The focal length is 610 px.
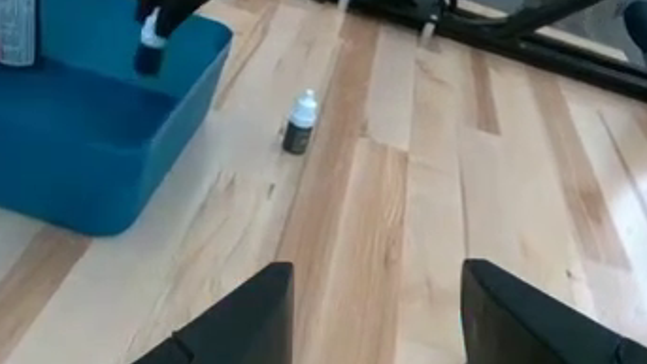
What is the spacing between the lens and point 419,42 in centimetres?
72.7

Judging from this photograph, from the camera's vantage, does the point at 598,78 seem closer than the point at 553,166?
No

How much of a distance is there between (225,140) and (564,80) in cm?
49.1

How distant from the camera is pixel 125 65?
0.47 metres

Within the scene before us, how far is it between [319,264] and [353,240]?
0.04 metres

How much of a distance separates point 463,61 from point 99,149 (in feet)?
1.67

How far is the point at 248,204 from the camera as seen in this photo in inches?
15.88

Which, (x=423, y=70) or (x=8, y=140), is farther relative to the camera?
(x=423, y=70)

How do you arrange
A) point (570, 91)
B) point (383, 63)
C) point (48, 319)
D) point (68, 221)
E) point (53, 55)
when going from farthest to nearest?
point (570, 91)
point (383, 63)
point (53, 55)
point (68, 221)
point (48, 319)

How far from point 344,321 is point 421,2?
0.51 metres

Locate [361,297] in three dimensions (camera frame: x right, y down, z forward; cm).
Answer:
(2.2, 6.8, 36.2)

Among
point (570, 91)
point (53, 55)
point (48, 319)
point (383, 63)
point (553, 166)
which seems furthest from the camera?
point (570, 91)

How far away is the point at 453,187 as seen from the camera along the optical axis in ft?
1.60

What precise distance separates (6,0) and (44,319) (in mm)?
243

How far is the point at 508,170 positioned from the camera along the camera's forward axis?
20.87 inches

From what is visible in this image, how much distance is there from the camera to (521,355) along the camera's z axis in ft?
0.26

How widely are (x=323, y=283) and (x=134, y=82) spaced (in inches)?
9.21

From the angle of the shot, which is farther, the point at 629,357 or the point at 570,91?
the point at 570,91

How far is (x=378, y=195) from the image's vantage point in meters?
0.45

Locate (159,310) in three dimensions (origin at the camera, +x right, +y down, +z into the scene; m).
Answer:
(-0.085, 0.066, 0.316)

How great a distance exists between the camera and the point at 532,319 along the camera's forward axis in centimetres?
7.9

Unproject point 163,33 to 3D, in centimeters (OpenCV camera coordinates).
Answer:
(-11.1, -10.3, 42.3)

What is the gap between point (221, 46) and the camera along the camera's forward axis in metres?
0.45
